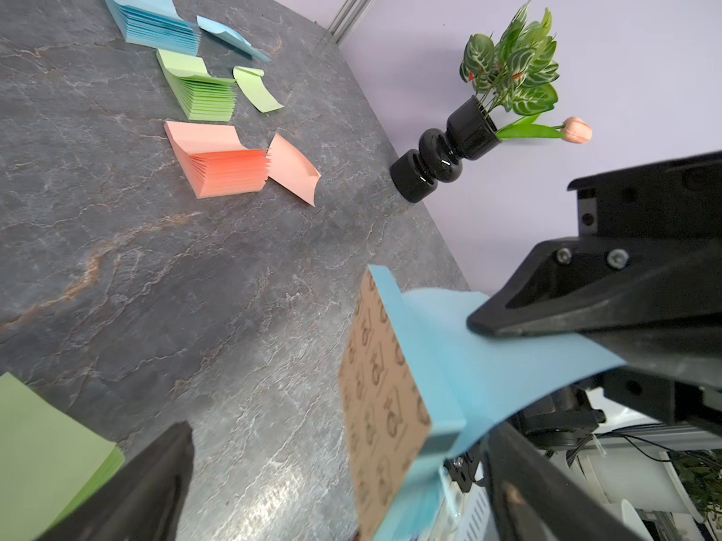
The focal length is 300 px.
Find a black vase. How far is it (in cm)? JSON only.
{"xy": [467, 139], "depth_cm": 51.3}
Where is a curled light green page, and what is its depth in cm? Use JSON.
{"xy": [247, 75], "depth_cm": 41.7}
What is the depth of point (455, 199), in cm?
65.1
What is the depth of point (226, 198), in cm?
31.1
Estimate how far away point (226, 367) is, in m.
0.242
